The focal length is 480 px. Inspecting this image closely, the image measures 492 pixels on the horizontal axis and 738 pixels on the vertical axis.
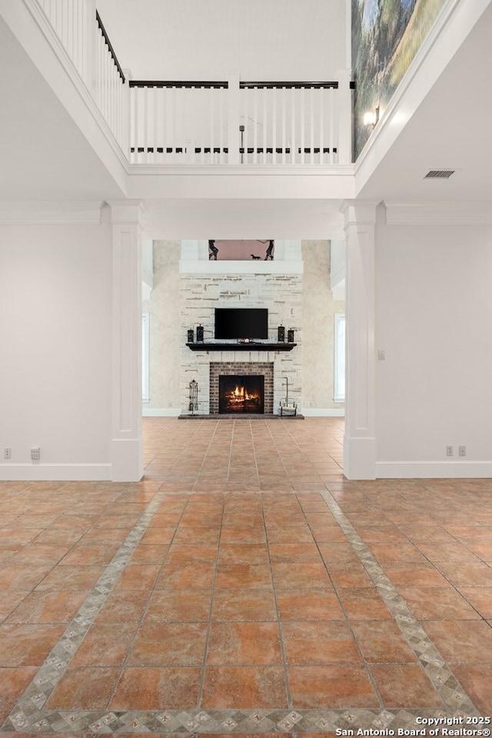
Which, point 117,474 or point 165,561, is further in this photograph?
point 117,474

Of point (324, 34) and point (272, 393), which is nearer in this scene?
point (324, 34)

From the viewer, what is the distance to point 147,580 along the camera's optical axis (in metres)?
2.72

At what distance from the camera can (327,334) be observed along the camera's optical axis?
11016mm

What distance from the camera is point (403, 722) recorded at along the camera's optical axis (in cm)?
163

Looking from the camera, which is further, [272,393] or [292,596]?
[272,393]

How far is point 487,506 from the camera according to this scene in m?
4.07

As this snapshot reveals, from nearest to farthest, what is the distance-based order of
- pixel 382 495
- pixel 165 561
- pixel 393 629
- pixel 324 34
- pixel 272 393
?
pixel 393 629 → pixel 165 561 → pixel 382 495 → pixel 324 34 → pixel 272 393

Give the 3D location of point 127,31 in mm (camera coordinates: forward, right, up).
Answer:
(5844, -1437, 4115)

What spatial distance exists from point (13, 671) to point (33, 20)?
2.97 m

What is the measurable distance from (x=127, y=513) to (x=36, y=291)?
2.54 meters

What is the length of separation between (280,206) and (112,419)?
280cm

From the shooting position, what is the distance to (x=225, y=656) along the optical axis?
202 cm

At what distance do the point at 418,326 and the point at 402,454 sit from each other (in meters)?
1.36

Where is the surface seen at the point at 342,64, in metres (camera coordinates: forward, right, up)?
(6.46, 1.30, 4.10)

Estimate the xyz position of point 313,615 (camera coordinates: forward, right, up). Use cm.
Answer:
(234, 33, -120)

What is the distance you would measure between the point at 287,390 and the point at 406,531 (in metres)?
7.18

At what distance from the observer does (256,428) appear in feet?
28.9

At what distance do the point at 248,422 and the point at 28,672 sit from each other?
777cm

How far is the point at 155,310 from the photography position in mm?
10891

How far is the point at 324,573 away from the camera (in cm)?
280

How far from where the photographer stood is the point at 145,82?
4723 millimetres

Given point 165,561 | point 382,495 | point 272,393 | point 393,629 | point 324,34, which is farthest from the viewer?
point 272,393
